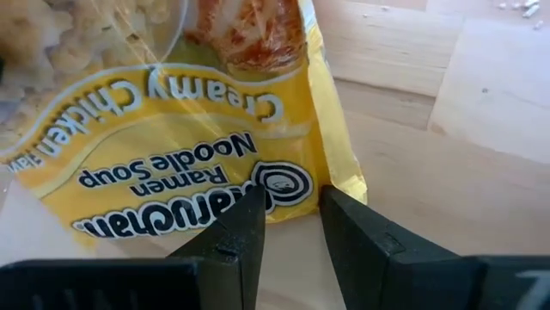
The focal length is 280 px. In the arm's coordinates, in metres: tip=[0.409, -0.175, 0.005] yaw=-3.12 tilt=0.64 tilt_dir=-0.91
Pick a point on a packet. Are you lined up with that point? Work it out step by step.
Packet: at (170, 108)
Spot straight below the gripper: (300, 201)
Offset right in the picture ≈ -0.034 m
Offset up in the picture ≈ 0.032 m
Picture right, in the arm's axes = (cos(yaw), sin(yaw)) = (cos(-3.12), sin(-3.12)) = (-1.000, -0.022)
Picture up, in the arm's axes = (-sin(yaw), cos(yaw)) = (0.022, -1.000)
Move = offset right × picture right + offset up × picture up = -0.034 × (-1.000, -0.022) + 0.032 × (0.022, -1.000) = (0.035, -0.031) m
New position = tip + move = (0.409, -0.175) + (0.035, -0.031) = (0.444, -0.206) m
Length of the move = √(0.035² + (-0.031)²) = 0.047 m
Lined up (within 0.02 m)? 0.047 ≥ 0.02, so no
